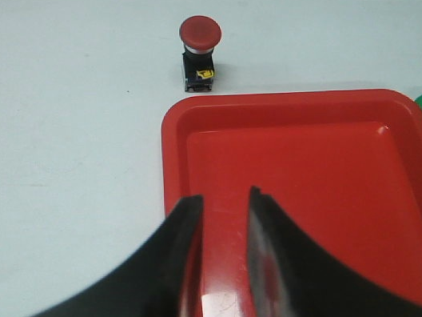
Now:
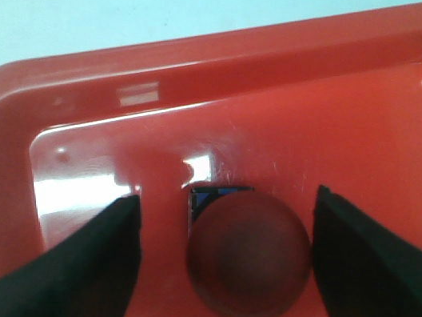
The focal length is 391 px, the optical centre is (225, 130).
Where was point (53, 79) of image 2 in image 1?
[208, 104]
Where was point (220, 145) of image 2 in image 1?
[275, 148]
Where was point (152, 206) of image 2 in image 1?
[241, 172]
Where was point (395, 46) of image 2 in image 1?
[361, 108]
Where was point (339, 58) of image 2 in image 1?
[334, 111]
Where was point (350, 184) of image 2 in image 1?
[343, 175]
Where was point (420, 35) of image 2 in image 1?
[373, 103]
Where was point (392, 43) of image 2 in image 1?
[360, 106]
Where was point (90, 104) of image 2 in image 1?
[218, 120]
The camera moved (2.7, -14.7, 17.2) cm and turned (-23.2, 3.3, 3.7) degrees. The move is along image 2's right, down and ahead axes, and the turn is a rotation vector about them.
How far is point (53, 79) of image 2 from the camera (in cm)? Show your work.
Same point in image 1: (208, 104)
Lens distortion: small
Without the rotation = (208, 104) rotated by (23.2, -3.3, -3.7) degrees = (174, -68)
Parallax in y = -68 - 79 = -147 px
Pixels from centre = -68 - 130 = -198 px
Depth = (focal length · move down - pixels from centre · move ahead) / parallax = (391 · (-14.7) - (-198) · 17.2) / (-147) = (-5747.7 - (-3405.6)) / (-147) = -2342.1 / (-147) = 15.9 cm
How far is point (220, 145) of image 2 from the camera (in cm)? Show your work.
Same point in image 1: (275, 148)
Lens distortion: small
Without the rotation = (275, 148) rotated by (23.2, -3.3, -3.7) degrees = (250, -19)
Parallax in y = -19 - 145 = -164 px
Pixels from centre = -19 - 130 = -149 px
Depth = (focal length · move down - pixels from centre · move ahead) / parallax = (391 · (-14.7) - (-149) · 17.2) / (-164) = (-5747.7 - (-2562.8)) / (-164) = -3184.9 / (-164) = 19.4 cm
